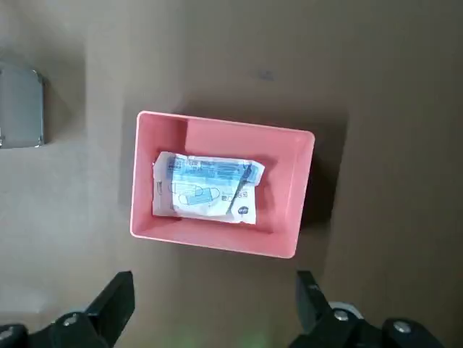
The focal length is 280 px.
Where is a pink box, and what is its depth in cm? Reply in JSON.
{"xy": [283, 150], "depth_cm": 60.1}
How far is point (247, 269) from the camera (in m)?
0.651
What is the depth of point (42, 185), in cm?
64.7
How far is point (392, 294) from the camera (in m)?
0.640
